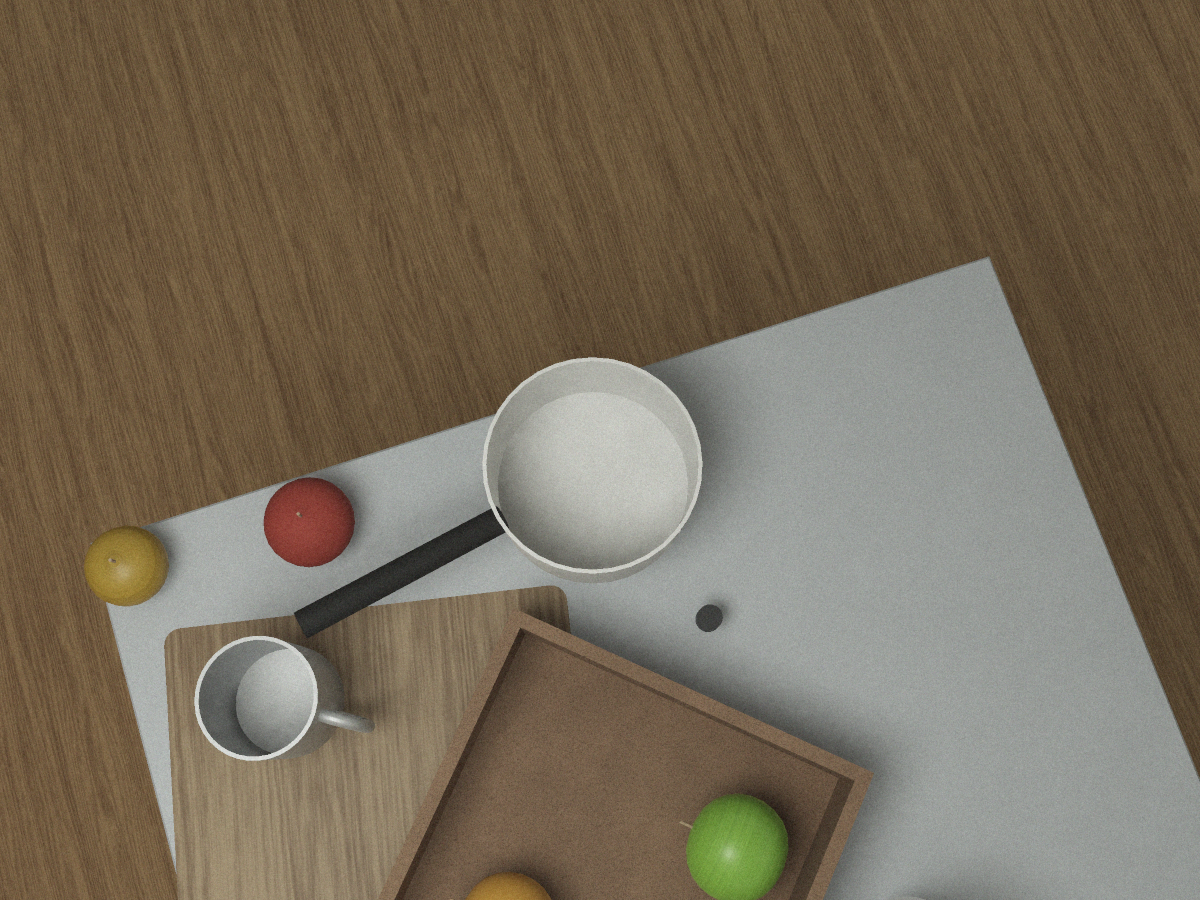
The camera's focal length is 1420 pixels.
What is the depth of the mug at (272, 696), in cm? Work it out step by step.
Physical size ≈ 11.6 cm
Edges: (198, 722), (338, 674)
Apparent size = sqrt((338 - 198)^2 + (722 - 674)^2) = 148 px
Depth = focal length * physical size / apparent size = 1420 * 11.6 / 148 = 111.3 cm
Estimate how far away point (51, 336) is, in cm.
200.6
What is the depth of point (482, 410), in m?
1.985
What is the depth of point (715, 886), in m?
1.055
